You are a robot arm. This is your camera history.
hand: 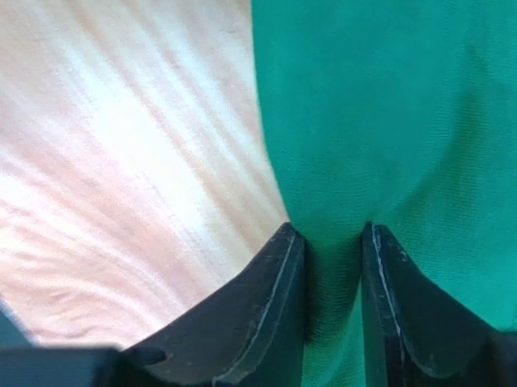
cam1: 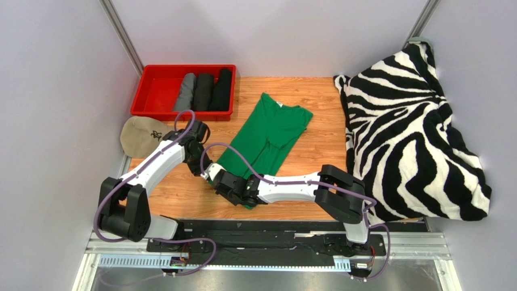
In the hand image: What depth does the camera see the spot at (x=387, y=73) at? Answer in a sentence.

The scene depth at the spot at (x=387, y=73) is 0.151 metres.

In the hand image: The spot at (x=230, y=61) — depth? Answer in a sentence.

The range from the camera to the spot at (x=230, y=61) is 0.159 metres.

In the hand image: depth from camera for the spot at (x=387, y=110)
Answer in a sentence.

The camera sees the spot at (x=387, y=110) at a depth of 0.153 metres.

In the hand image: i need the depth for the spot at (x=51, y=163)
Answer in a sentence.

From the look of it, the spot at (x=51, y=163) is 0.167 metres from the camera.

